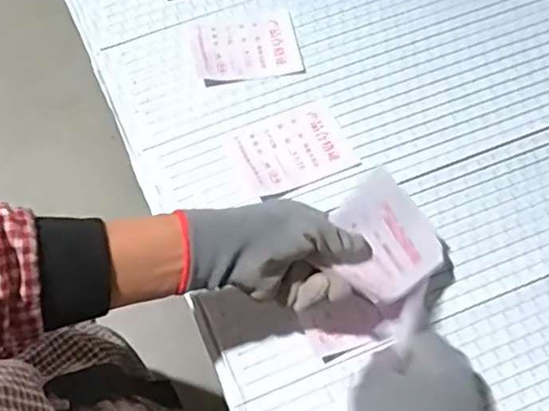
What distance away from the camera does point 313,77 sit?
0.618 metres

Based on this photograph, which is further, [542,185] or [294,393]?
[542,185]

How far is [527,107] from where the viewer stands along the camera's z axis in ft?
2.067

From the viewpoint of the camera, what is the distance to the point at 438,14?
660 millimetres

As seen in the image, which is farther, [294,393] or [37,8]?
[37,8]

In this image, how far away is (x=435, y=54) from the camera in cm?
64.2

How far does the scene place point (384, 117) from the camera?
61.0 cm

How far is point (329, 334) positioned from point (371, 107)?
0.221m

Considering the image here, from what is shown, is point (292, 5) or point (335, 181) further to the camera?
point (292, 5)

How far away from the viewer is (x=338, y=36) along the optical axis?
25.18 inches

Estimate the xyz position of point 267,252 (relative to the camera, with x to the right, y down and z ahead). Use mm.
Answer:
(-6, 32, 436)

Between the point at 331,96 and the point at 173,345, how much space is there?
639 millimetres

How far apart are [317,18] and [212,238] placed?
0.320 metres

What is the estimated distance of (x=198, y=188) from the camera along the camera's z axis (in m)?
0.569

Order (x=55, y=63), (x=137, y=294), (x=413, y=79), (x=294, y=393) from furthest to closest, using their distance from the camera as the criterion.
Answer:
(x=55, y=63) > (x=413, y=79) > (x=294, y=393) > (x=137, y=294)

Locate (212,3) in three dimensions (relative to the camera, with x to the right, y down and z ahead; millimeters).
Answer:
(-64, -208, 637)

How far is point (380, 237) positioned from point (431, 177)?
10.9 centimetres

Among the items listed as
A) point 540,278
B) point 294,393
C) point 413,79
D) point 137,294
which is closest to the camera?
point 137,294

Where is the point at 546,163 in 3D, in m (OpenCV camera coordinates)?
(0.250, -0.040, 0.613)

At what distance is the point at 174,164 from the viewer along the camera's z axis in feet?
1.884

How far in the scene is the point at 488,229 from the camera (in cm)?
58.4

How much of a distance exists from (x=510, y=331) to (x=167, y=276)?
30.2 centimetres

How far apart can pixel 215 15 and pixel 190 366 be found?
675 mm
